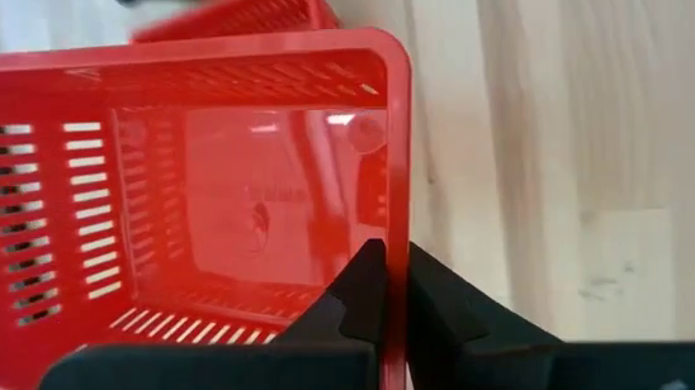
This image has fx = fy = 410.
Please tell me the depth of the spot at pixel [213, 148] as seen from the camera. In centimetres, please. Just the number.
18.4
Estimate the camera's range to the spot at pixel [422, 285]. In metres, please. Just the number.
0.079
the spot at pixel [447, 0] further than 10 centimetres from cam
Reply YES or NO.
YES.
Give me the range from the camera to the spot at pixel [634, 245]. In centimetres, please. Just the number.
24.2
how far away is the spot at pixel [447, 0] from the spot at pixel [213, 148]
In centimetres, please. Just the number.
18.0
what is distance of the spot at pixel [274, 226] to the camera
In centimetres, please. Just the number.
18.0
